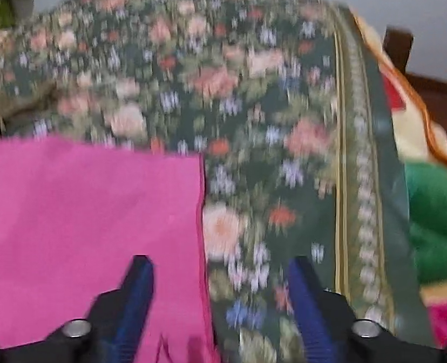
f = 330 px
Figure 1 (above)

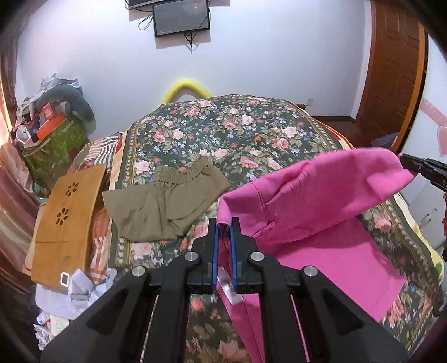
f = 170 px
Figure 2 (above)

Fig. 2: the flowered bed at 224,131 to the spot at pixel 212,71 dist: 91.0 cm.
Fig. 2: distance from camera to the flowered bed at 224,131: 61.0 cm.
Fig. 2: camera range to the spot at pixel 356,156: 12.6 cm.
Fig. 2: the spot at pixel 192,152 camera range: 56.6 cm.
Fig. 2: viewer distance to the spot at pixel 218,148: 57.8 cm.
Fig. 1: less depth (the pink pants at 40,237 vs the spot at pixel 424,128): The pink pants at 40,237.
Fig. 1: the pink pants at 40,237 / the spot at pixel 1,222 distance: 4.3 cm.
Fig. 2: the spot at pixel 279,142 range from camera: 52.9 cm.
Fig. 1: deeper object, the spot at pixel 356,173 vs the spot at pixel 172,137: The spot at pixel 172,137.
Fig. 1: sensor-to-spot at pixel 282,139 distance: 32.8 cm.
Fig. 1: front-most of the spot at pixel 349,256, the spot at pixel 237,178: The spot at pixel 349,256.
